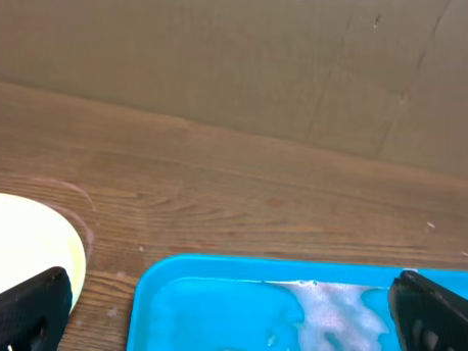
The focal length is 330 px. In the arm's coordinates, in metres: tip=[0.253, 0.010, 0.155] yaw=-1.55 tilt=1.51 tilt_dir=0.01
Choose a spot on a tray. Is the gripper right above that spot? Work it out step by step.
Tray: pixel (150, 291)
Where the gripper would land: below the picture
Offset right in the picture ≈ -0.033 m
Offset up in the picture ≈ 0.120 m
Picture right, in the arm's axes = (cos(yaw), sin(yaw)) = (cos(-1.55), sin(-1.55)) = (0.021, -1.000)
Picture up, in the arm's axes = (-sin(yaw), cos(yaw)) = (1.000, 0.021)
Move = offset right · picture right + offset up · picture up = -0.033 · (0.021, -1.000) + 0.120 · (1.000, 0.021) = (0.119, 0.036) m
Target = tip + move = (0.253, 0.010) + (0.119, 0.036) = (0.372, 0.046) m
Length of the move = √(0.119² + 0.036²) = 0.124 m
Lined up (within 0.02 m)? 0.124 ≥ 0.02, so no
